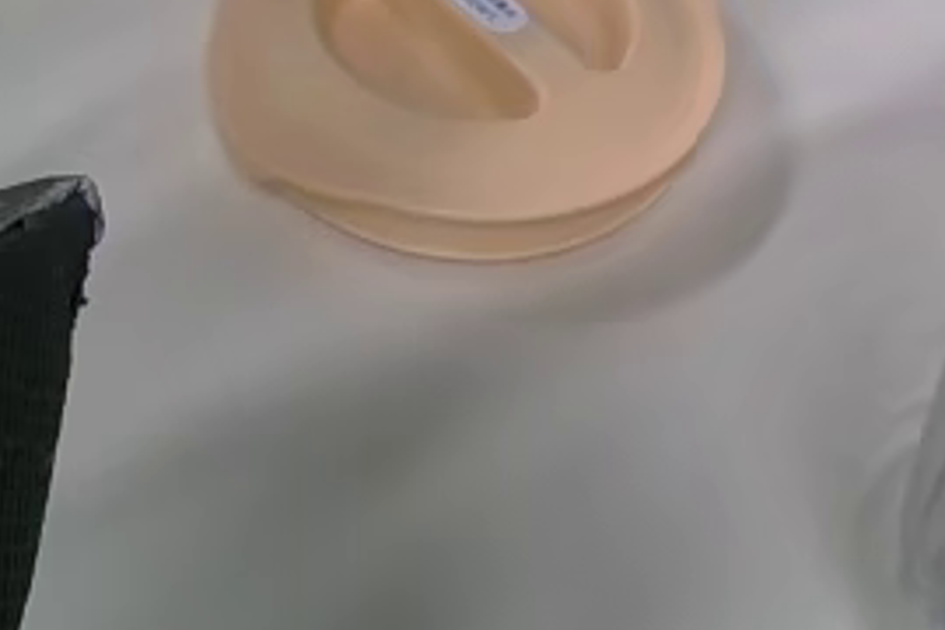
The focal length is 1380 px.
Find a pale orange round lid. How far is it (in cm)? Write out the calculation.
Location: (467, 64)
Opposite edges: (208, 66), (722, 66)
Size in pixels = 722 - 208 = 514 px
Real size ≈ 12.8 cm
Distance = focal length × real size / size in pixels = 1380 × 12.8 / 514 = 34.4 cm
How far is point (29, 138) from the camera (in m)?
0.336
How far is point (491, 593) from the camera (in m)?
0.263
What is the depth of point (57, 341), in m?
0.090
